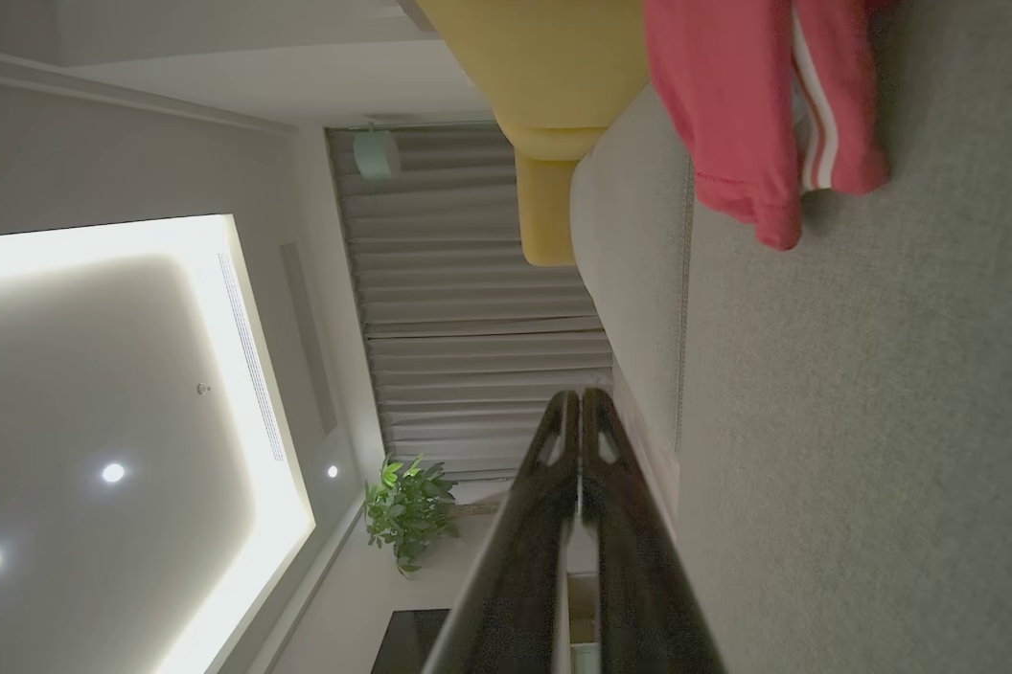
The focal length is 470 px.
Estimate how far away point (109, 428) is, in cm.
197.4
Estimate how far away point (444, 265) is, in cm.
368.9
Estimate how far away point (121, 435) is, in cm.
203.2
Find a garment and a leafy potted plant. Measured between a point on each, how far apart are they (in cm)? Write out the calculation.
Garment: pixel (751, 43), depth ≈ 15.7 cm
Leafy potted plant: pixel (410, 500), depth ≈ 351.1 cm
Difference across the image ≈ 169.6 cm
Depth difference = 351.1 - 15.7 = 335.4 cm
Straight-line distance = √(difference across the image² + depth difference²) = √(169.6² + 335.4²) = 375.8 cm
